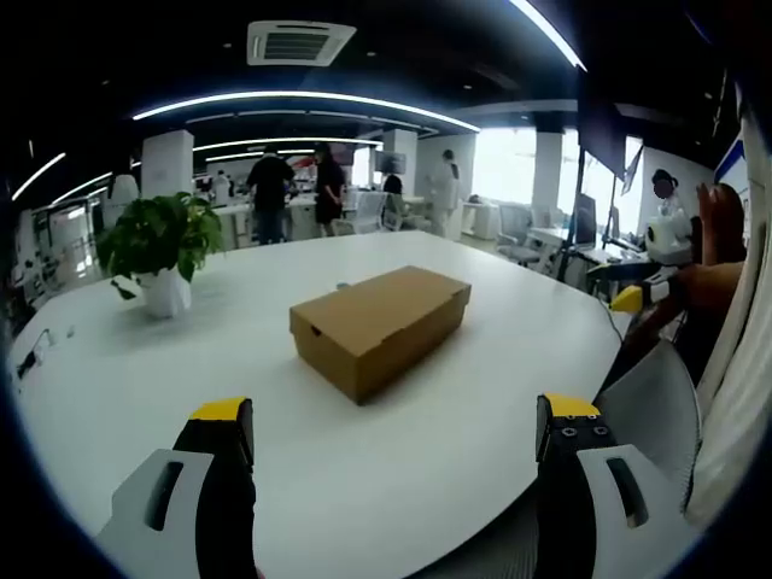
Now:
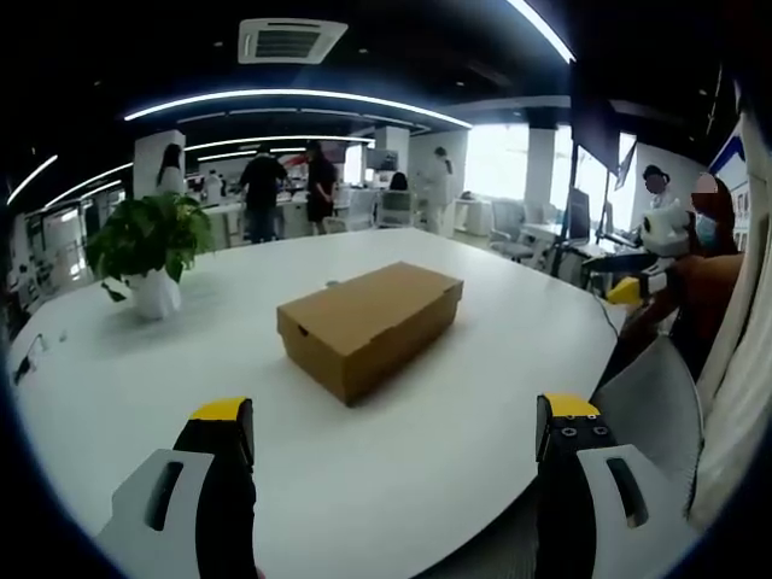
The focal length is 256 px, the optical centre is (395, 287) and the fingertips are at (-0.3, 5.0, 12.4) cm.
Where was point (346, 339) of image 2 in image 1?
[358, 339]
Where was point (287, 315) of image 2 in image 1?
[300, 316]
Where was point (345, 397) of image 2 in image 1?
[355, 396]
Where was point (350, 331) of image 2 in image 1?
[362, 332]
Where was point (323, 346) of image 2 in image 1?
[337, 347]
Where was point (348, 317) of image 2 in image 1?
[359, 319]
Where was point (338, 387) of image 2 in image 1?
[349, 387]
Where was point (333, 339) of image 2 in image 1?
[345, 340]
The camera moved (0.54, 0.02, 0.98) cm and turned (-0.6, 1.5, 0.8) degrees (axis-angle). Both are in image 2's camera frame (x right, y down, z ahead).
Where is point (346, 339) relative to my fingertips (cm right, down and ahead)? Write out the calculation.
Match in image 1: (358, 339)
Lens distortion: small
Without the rotation = (358, 339) rotated by (0.6, -1.5, -0.8) degrees = (352, 337)
Shift in x = 352 − 346 = 6 px, too small to triangulate
Depth ≈ 29.3 cm
Right of the camera ≈ -5.7 cm
Down from the camera ≈ 6.1 cm
From the fingertips = (right, down, depth) − fingertips = (-5.7, 6.1, 29.3) − (-0.3, 5.0, 12.4) = (-5.4, 1.1, 16.9) cm
Between the fingers? no
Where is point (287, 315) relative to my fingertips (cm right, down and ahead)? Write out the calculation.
Match in image 1: (300, 316)
Lens distortion: small
Without the rotation = (300, 316) rotated by (0.6, -1.5, -0.8) degrees = (293, 315)
Shift in x = 293 − 287 = 6 px, too small to triangulate
Depth ≈ 32.9 cm
Right of the camera ≈ -14.8 cm
Down from the camera ≈ 3.8 cm
From the fingertips = (right, down, depth) − fingertips = (-14.8, 3.8, 32.9) − (-0.3, 5.0, 12.4) = (-14.5, -1.2, 20.5) cm
Between the fingers? no
